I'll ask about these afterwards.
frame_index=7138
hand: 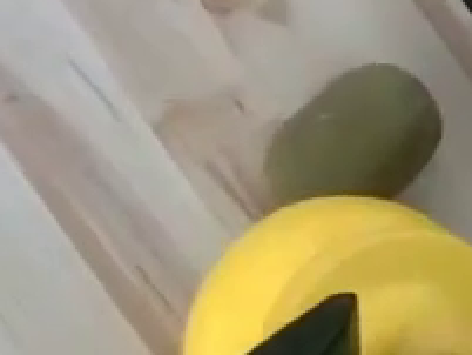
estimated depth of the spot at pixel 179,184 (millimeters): 300
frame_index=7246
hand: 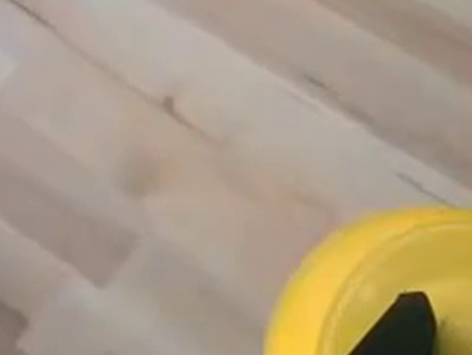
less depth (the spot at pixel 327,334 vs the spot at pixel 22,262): spot at pixel 327,334
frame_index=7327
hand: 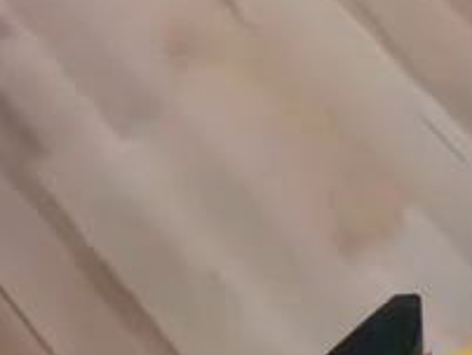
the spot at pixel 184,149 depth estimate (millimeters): 404
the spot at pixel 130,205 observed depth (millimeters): 400
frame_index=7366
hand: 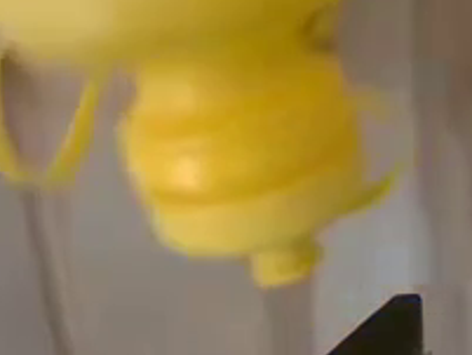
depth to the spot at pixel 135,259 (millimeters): 218
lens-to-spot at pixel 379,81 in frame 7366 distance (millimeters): 194
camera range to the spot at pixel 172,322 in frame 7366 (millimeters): 226
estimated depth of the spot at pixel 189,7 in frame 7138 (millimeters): 312
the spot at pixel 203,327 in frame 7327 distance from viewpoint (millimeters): 374
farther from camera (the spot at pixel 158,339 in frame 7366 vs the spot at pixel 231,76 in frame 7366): spot at pixel 158,339 in frame 7366
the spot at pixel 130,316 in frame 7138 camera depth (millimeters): 290
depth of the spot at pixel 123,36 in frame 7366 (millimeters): 127
